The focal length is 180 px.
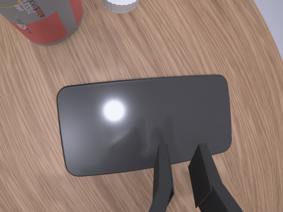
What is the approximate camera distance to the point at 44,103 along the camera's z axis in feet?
0.398

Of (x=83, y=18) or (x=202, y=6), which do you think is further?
(x=202, y=6)

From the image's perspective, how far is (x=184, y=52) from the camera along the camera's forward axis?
143 millimetres

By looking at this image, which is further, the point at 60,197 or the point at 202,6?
the point at 202,6

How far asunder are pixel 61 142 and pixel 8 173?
6.4 centimetres

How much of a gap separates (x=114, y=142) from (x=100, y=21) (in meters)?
0.096

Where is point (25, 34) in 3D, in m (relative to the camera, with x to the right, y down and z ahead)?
(-0.078, -0.049, 0.095)

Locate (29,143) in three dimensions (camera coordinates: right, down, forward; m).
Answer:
(-0.088, 0.031, 0.118)

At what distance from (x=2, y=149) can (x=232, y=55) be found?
226 mm

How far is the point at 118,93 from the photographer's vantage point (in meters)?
0.124

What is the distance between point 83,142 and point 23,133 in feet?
0.171

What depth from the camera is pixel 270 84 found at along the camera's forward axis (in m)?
0.164

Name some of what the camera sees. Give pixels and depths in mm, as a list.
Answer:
- phone (141, 122): 127 mm

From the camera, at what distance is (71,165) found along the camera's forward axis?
0.117m

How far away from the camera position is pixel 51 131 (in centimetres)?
12.2

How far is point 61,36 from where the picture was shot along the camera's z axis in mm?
112

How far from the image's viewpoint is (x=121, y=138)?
12.4 centimetres
